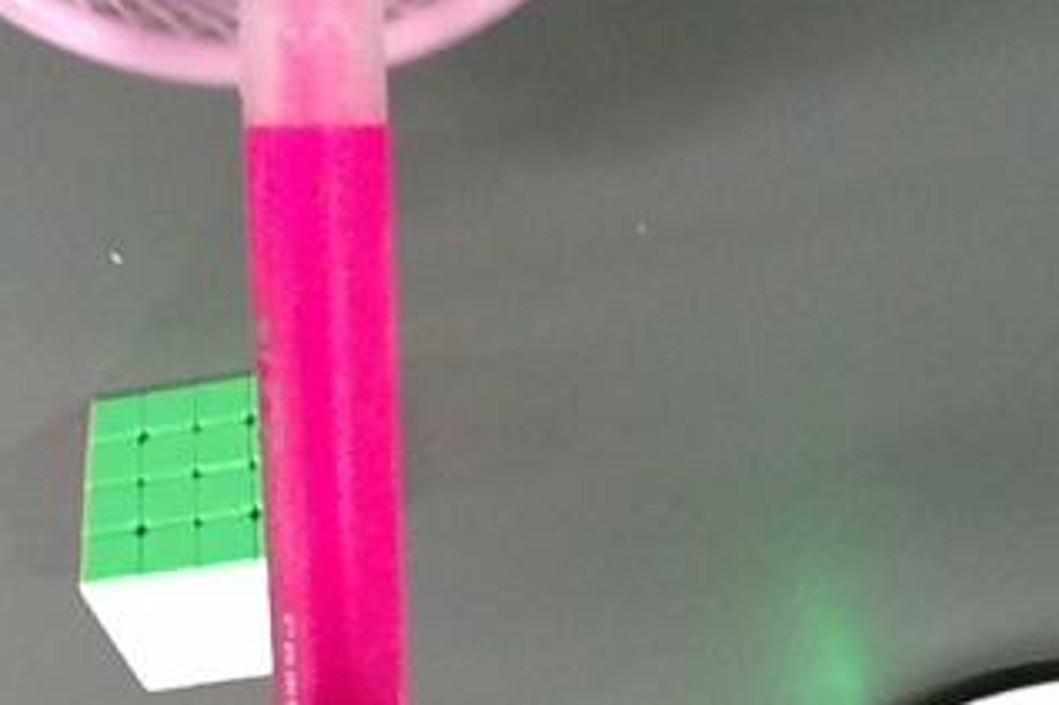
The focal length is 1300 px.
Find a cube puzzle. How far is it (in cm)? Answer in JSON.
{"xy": [175, 569], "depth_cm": 31.5}
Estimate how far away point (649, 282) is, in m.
0.336
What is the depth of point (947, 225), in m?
0.330
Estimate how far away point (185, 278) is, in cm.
31.8
